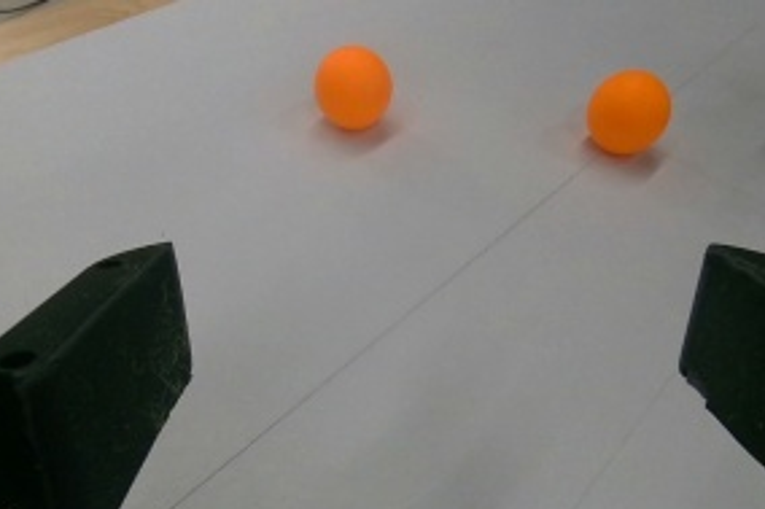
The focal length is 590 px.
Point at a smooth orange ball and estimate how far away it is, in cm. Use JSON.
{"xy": [354, 74], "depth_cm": 28.5}
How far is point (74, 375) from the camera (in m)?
0.067
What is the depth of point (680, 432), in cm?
20.6
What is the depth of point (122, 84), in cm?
33.2
